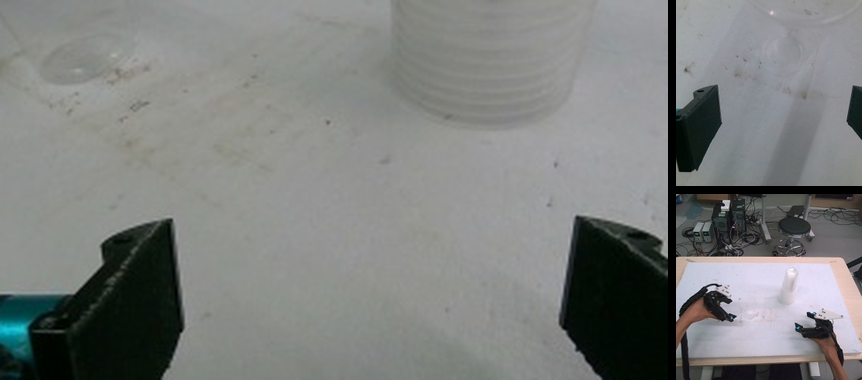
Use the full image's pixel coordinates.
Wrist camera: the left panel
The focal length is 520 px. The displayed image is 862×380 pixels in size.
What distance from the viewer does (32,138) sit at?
8.08 inches

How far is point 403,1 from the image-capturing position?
0.181m

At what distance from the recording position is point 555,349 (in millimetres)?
124

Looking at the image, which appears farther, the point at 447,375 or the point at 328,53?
the point at 328,53

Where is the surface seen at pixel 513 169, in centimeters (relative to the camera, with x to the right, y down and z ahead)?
(5.8, -0.6, 17.1)

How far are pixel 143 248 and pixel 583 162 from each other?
14.4cm

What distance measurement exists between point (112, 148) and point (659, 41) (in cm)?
22.6

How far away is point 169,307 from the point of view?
93 millimetres

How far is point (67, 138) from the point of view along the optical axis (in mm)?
203

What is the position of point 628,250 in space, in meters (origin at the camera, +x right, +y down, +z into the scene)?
(0.046, 0.009, 0.081)

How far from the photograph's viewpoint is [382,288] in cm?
14.1

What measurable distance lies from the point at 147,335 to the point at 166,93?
6.26 inches

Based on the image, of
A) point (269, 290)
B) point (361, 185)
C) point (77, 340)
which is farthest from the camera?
point (361, 185)

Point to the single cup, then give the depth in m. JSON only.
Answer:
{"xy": [70, 23], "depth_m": 0.219}

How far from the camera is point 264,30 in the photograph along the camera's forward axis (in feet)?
0.844

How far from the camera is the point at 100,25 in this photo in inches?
9.03

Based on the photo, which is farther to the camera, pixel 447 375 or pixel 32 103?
pixel 32 103

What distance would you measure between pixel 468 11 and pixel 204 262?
11.1 centimetres
